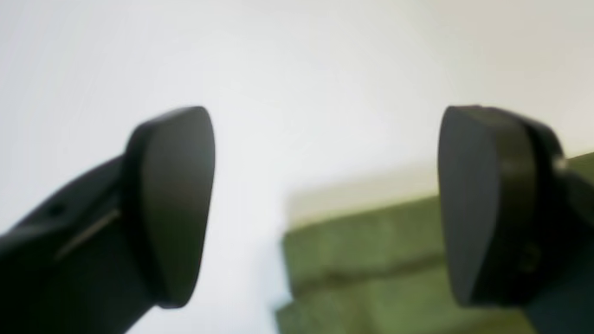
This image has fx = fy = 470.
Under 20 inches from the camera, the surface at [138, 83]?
yep
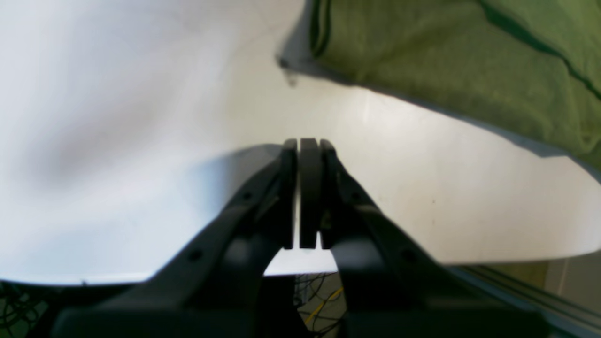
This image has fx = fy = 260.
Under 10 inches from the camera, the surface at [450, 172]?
yep
